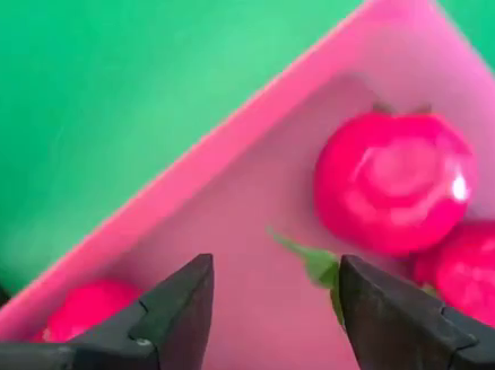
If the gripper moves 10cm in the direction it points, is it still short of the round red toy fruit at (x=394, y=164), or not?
no

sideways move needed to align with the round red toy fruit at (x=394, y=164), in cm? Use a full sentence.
To line the gripper up with the round red toy fruit at (x=394, y=164), it needs to move 6.0cm right.

